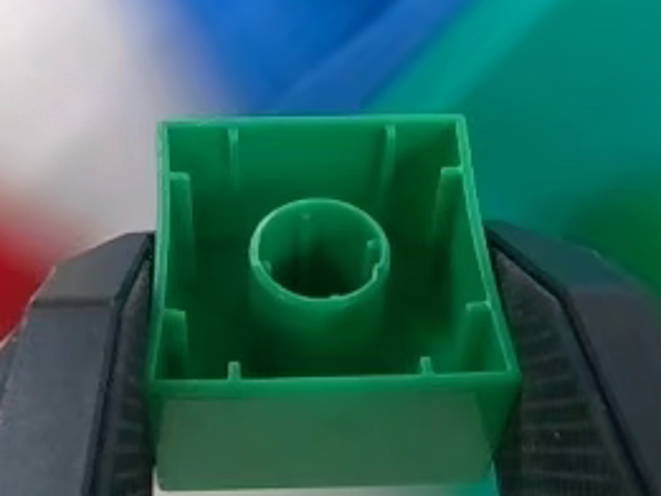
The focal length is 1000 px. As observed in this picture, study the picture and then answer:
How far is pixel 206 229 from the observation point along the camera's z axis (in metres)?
0.101

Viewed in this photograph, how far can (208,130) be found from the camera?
9.5 cm

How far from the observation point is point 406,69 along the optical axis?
0.454 feet

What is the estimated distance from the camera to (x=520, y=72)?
134mm

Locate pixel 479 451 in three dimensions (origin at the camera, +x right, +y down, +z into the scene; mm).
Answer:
(13, 18, 90)

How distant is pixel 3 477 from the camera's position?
62 mm

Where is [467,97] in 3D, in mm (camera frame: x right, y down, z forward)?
(18, -20, 132)

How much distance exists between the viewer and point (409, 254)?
0.332 ft

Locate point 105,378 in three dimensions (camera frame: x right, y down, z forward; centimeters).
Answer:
(-1.6, 0.9, 7.0)

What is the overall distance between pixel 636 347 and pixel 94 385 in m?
0.038

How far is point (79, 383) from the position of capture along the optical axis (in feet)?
0.226

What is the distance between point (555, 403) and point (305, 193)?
0.116ft

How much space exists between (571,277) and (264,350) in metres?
0.029

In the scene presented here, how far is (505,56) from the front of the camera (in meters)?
0.131

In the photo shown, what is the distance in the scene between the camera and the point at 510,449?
0.086m
